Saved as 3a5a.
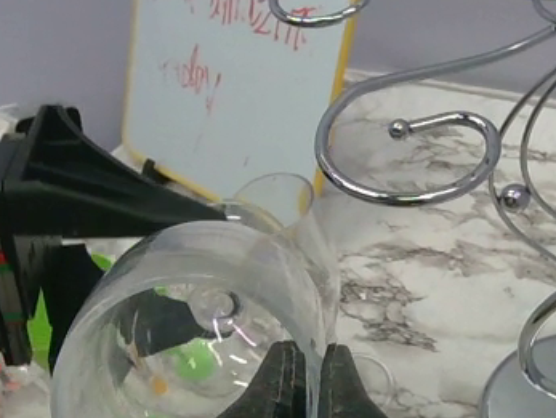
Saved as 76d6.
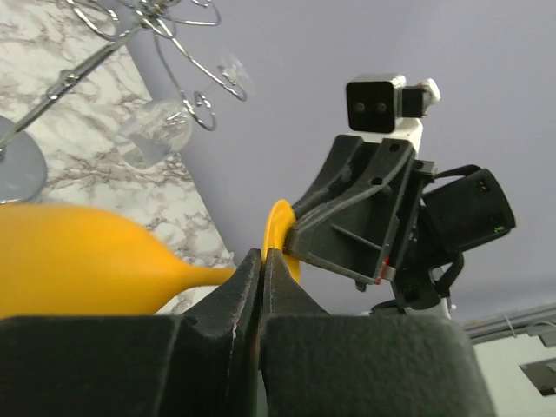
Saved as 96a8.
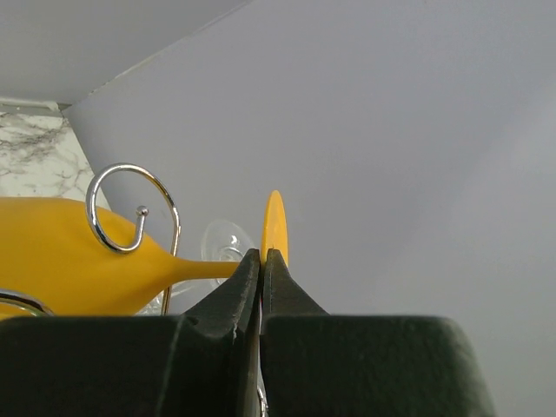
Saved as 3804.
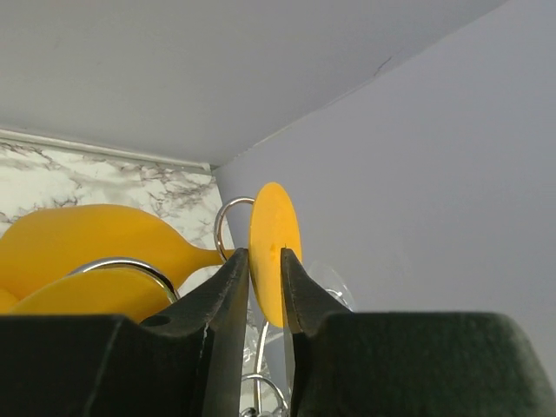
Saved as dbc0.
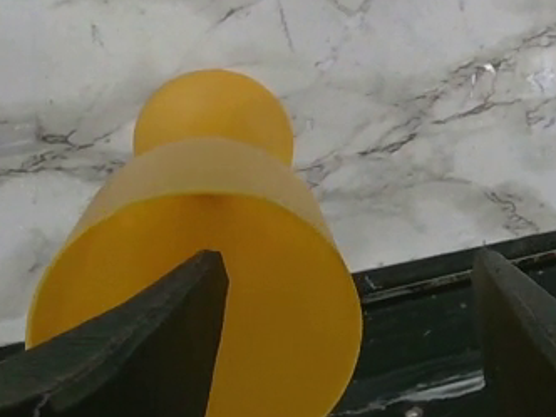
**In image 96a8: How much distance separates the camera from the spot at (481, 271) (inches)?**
Roughly 21.9 inches

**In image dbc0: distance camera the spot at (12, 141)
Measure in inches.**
Roughly 12.5 inches

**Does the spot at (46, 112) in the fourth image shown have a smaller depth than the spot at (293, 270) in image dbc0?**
No

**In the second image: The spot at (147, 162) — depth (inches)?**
Roughly 17.1 inches

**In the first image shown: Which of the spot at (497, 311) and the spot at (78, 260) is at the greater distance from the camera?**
The spot at (497, 311)

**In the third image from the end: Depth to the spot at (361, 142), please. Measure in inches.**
Roughly 22.0 inches

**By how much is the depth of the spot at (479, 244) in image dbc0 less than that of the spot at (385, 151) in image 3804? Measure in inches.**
9.6 inches

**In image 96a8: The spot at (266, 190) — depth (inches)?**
Roughly 24.1 inches

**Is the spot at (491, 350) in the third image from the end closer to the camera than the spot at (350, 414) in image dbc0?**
No

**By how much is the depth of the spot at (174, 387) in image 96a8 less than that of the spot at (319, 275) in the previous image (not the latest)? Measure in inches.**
24.8 inches

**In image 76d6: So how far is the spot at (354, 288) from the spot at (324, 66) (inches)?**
Roughly 20.2 inches

